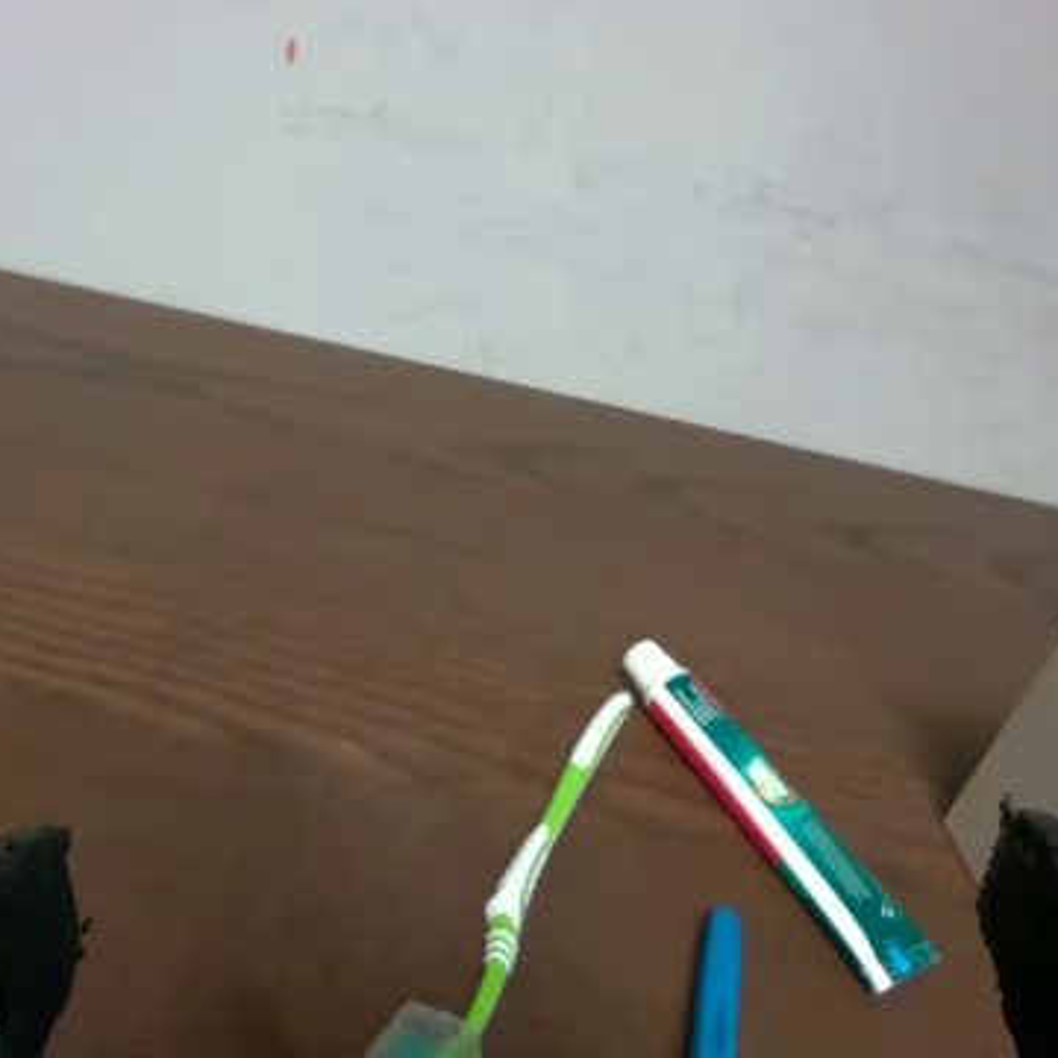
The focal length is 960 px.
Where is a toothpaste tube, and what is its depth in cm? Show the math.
Location: (841, 894)
Opposite edges: (640, 645), (908, 976)
Size in pixels = √((908 - 640)² + (976 - 645)²) = 426 px
True size ≈ 14.3 cm
Depth = focal length × true size / size in pixels = 960 × 14.3 / 426 = 32.2 cm
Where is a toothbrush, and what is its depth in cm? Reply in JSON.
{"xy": [509, 906], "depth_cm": 27.7}
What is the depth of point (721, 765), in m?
0.332
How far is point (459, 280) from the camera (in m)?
0.595
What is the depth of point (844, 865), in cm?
30.8
